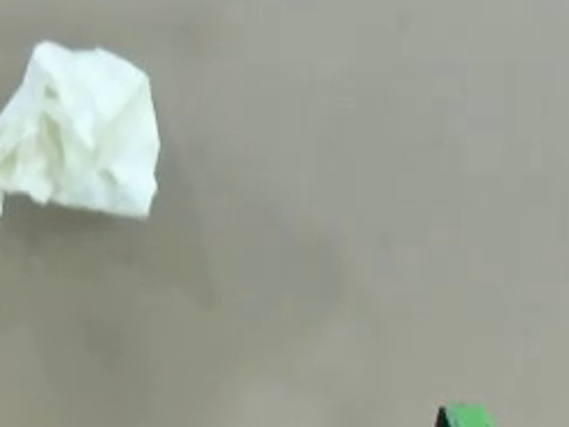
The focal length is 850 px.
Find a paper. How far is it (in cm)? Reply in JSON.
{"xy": [75, 138], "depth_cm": 27.3}
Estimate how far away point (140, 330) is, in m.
0.32
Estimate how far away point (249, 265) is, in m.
0.32
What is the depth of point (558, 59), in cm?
33.3
